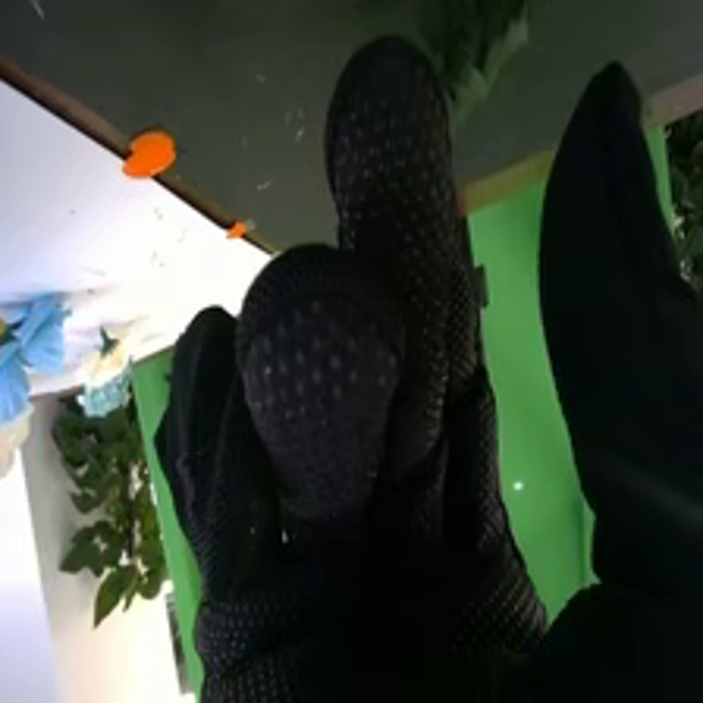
From the lens, pixel (136, 673) is about 2.99 metres away.
From the lens, pixel (58, 572) is about 2.51 metres away.
From the lens, pixel (136, 663) is about 2.99 metres away.
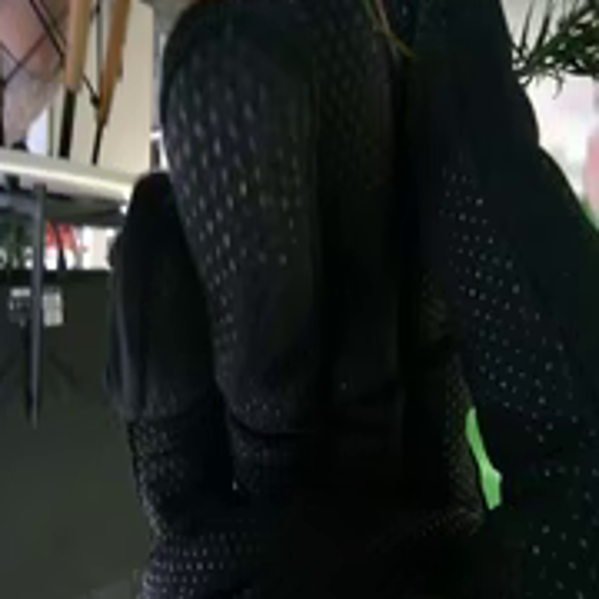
From the lens, pixel (131, 118) is about 2.04 metres away.
From the lens, pixel (4, 424) is about 0.65 metres away.
From the lens, pixel (64, 540) is about 0.71 metres away.
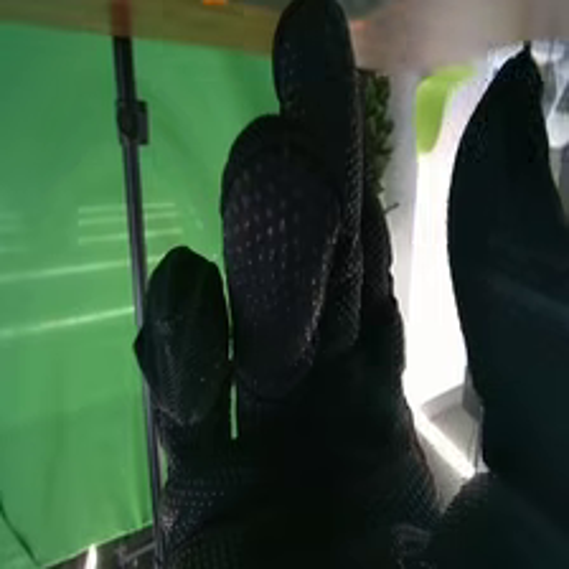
From the lens, pixel (115, 288) is about 1.14 metres away.
From the lens, pixel (34, 181) is about 0.98 metres away.
From the lens, pixel (435, 428) is about 2.91 metres away.
